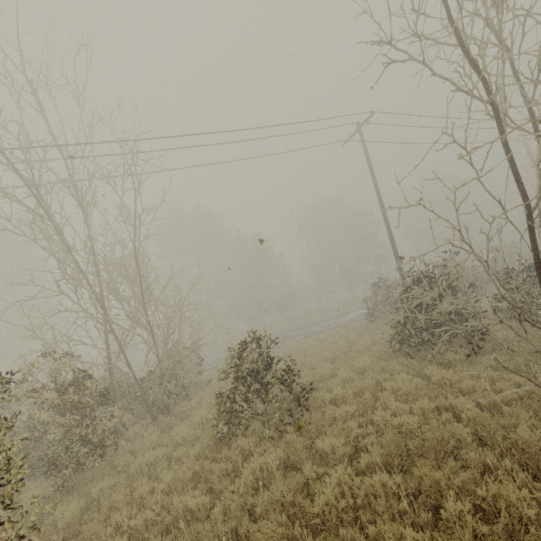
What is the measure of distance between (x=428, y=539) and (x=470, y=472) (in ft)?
4.38

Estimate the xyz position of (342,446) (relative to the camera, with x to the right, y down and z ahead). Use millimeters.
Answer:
(1617, 3942, 6051)

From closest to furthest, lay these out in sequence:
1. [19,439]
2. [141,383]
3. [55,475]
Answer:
1. [19,439]
2. [55,475]
3. [141,383]

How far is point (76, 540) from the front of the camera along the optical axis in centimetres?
502

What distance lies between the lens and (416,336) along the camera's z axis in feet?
35.0

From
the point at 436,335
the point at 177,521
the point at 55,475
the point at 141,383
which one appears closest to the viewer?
the point at 177,521

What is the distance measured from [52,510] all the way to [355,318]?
68.5 feet

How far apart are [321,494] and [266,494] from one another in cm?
102

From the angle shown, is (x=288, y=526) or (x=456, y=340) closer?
(x=288, y=526)

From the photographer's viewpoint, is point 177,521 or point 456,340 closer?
point 177,521

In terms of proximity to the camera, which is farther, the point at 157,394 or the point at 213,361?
the point at 213,361

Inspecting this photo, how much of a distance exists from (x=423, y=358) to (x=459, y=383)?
242cm

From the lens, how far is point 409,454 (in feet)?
18.5

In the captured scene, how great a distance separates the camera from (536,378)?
702 centimetres

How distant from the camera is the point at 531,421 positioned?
4.85 meters

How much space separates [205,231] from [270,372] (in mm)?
29961

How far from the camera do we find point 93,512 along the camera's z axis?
246 inches

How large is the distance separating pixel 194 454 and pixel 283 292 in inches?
1238

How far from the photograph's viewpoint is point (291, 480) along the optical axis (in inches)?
201

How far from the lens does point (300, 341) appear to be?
1941 cm

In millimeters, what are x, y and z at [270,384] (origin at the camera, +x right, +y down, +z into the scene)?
(-13, 3543, 8430)

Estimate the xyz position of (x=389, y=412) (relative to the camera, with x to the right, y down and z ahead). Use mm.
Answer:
(2883, 3437, 6566)
